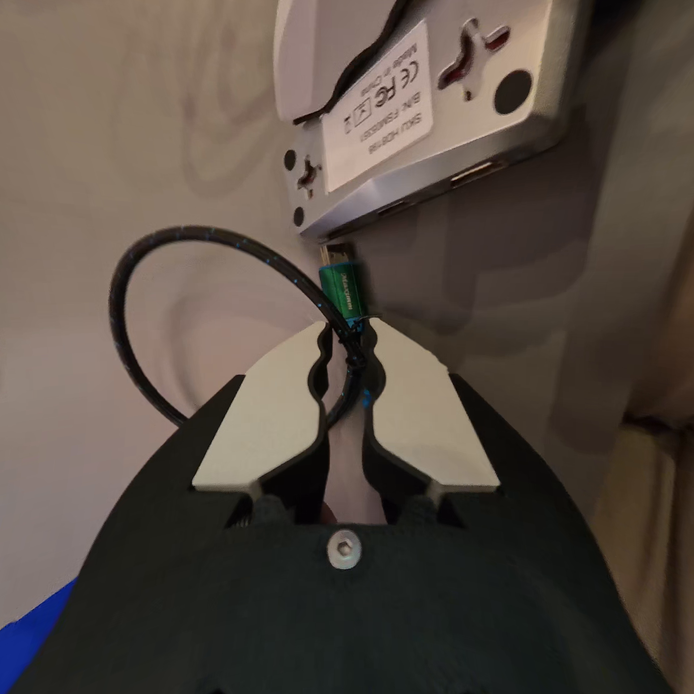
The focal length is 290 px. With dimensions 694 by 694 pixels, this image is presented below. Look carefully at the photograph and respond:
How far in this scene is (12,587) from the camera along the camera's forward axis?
28.5cm

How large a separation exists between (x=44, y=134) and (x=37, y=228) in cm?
5.5

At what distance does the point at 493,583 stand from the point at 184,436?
0.07 m

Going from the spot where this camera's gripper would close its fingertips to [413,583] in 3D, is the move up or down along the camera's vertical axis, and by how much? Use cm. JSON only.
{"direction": "down", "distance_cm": 4.7}

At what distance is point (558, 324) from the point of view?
4.91 inches

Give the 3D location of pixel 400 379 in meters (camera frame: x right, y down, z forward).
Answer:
(0.017, 0.010, 0.091)

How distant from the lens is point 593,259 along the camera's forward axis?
0.383ft

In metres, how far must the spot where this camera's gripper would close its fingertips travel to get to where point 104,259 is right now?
0.16

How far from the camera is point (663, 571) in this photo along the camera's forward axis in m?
0.16

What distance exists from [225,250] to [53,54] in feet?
0.47

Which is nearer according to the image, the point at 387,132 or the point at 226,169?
the point at 387,132

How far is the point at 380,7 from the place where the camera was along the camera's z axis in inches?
2.82

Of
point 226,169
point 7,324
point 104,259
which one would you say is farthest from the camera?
point 7,324

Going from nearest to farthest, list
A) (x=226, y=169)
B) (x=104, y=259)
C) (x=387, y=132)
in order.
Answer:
(x=387, y=132), (x=226, y=169), (x=104, y=259)

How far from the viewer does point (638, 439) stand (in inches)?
7.61

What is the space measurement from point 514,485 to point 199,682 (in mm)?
62

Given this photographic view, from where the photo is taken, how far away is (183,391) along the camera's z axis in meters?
0.18

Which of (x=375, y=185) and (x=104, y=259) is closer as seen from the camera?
(x=375, y=185)

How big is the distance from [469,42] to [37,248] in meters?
0.26

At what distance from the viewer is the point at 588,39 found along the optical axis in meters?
0.10

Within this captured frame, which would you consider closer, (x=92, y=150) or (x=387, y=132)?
(x=387, y=132)

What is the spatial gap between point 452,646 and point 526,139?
0.09 meters

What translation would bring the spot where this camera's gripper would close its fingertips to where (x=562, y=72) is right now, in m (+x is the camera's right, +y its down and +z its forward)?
(0.043, -0.045, -0.084)

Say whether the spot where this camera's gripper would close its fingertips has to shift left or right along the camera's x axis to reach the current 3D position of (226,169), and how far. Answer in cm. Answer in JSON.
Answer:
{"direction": "left", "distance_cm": 6.1}

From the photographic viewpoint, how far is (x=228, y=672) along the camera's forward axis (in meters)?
0.04

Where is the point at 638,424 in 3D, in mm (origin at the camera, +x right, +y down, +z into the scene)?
(202, 53, 202)

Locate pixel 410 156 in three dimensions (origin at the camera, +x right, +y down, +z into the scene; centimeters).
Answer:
(1.7, -5.1, 7.9)
